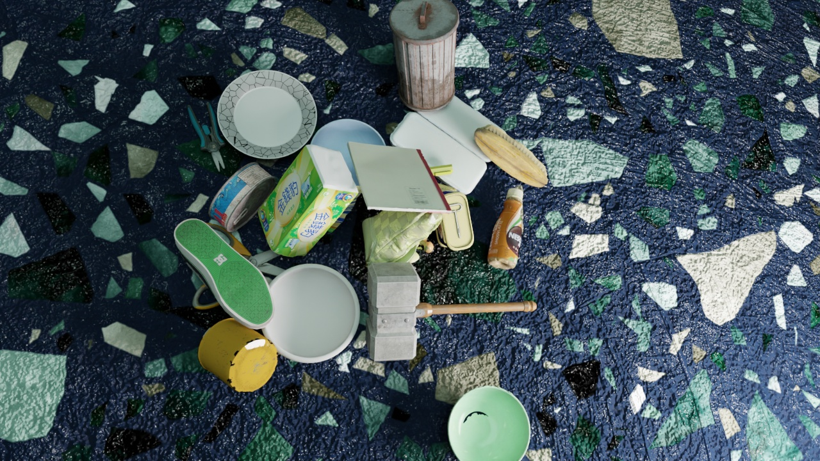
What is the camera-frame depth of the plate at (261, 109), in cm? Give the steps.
Edge pixels: (217, 114), (317, 114)
Physical span across the view: about 19.7 cm
Apparent span = 317 - 217 = 100 px
Focal length: about 590 px
Depth = focal length * physical span / apparent span = 590 * 19.7 / 100 = 116.2 cm
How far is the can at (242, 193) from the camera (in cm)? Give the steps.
Edge pixels: (263, 168), (219, 224)
Physical span across the view: about 13.0 cm
Apparent span = sqrt((263 - 219)^2 + (224 - 168)^2) = 71 px
Depth = focal length * physical span / apparent span = 590 * 13.0 / 71 = 108.0 cm
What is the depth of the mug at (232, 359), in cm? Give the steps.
Edge pixels: (205, 332), (270, 378)
Physical span across the view: about 13.5 cm
Apparent span = sqrt((270 - 205)^2 + (378 - 332)^2) = 80 px
Depth = focal length * physical span / apparent span = 590 * 13.5 / 80 = 99.6 cm
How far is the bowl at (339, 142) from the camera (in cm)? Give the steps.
Edge pixels: (310, 141), (358, 184)
Physical span across the view: about 12.7 cm
Apparent span = sqrt((358 - 310)^2 + (184 - 141)^2) = 64 px
Depth = focal length * physical span / apparent span = 590 * 12.7 / 64 = 117.1 cm
